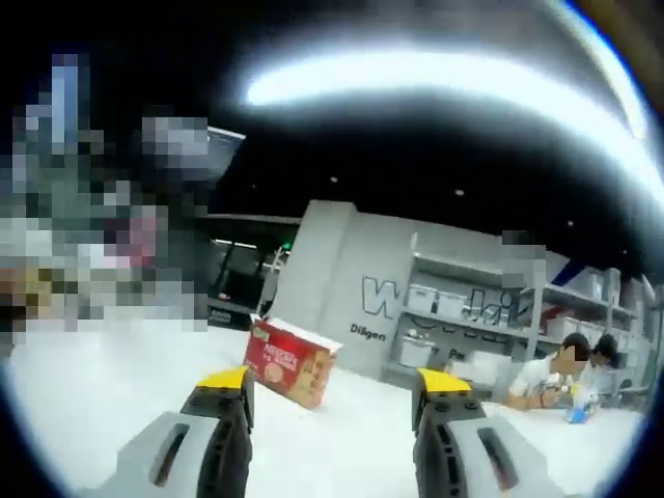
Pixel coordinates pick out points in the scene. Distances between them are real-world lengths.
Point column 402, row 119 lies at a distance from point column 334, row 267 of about 2.0 m.
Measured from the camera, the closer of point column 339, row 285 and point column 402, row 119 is point column 402, row 119.
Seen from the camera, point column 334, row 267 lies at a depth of 2.9 m.
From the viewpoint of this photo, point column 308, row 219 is 3.1 m away.
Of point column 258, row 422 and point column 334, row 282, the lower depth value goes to point column 258, row 422.
